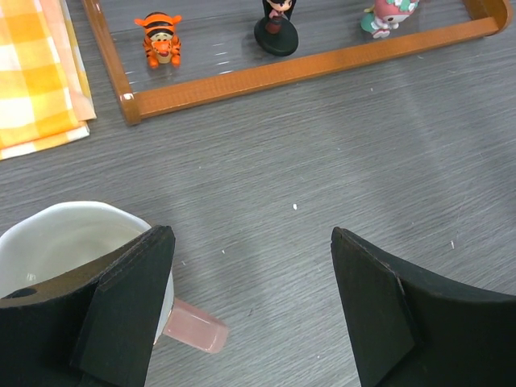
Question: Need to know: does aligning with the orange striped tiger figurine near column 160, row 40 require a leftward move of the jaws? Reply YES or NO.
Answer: YES

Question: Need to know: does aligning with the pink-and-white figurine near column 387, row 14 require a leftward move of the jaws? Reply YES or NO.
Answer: NO

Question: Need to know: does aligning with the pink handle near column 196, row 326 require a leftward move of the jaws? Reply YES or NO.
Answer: YES

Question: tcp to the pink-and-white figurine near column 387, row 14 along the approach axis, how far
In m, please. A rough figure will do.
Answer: 0.26 m

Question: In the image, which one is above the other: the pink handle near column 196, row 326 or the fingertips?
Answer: the fingertips

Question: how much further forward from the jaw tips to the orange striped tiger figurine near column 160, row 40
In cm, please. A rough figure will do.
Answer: 16 cm

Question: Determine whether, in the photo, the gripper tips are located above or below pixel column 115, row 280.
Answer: above

